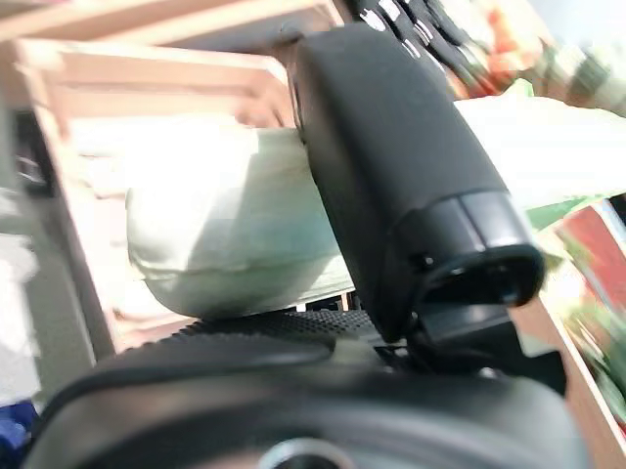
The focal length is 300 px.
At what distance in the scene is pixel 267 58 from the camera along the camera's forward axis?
0.546 meters

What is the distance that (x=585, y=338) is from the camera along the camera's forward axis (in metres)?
0.438

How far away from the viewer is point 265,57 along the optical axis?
0.546 meters

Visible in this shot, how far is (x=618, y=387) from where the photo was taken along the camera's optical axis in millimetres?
417

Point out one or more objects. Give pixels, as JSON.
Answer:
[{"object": "pale stalk", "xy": [215, 225]}]

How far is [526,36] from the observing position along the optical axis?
1.682ft

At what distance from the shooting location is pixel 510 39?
512 millimetres

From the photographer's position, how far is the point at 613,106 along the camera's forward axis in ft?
1.284

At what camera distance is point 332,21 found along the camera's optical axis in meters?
0.489

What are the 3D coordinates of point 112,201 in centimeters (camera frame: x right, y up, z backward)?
(-30.0, 4.1, -44.9)

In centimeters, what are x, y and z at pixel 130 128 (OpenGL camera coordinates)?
(-30.6, 17.1, -50.1)
